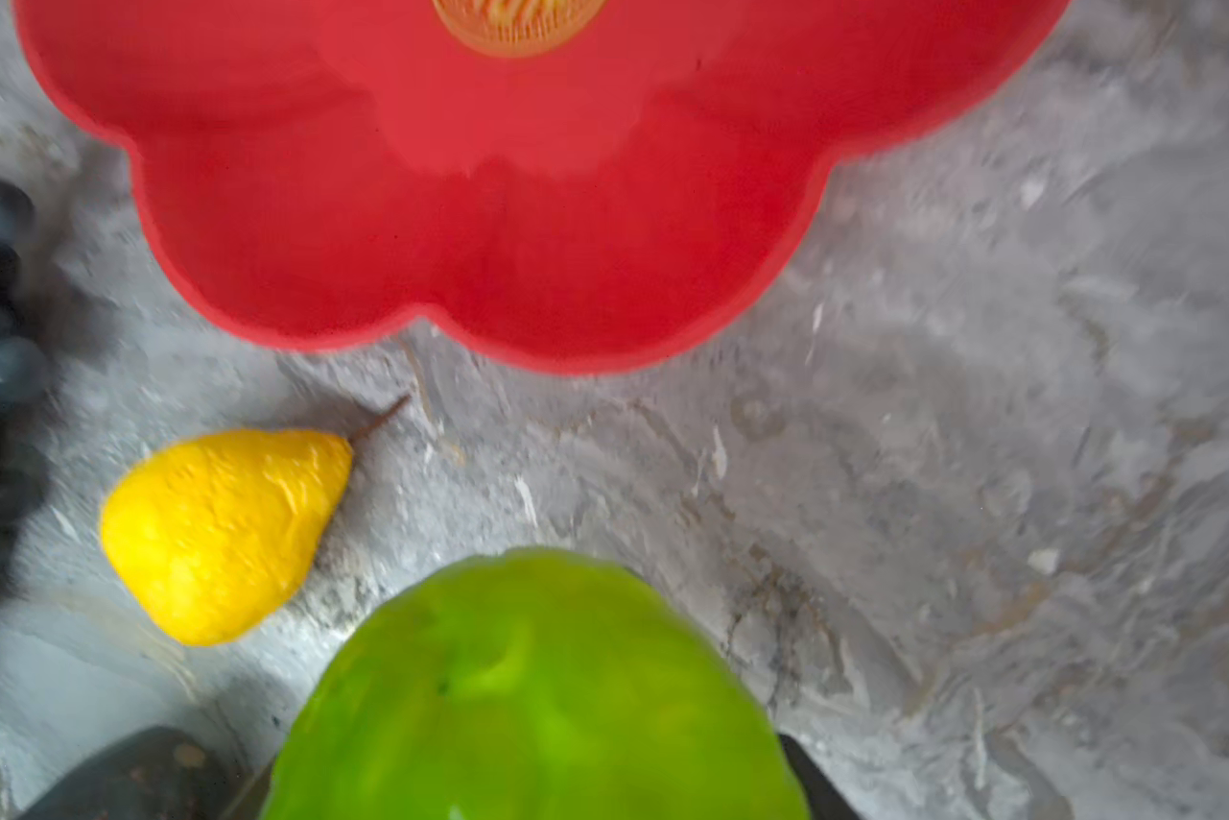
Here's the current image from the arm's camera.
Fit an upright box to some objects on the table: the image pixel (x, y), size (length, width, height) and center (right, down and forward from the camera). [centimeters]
- yellow pear: [211, 535], [4.9, 4.4, 5.2], [-9.1, 2.6, 16.2] cm

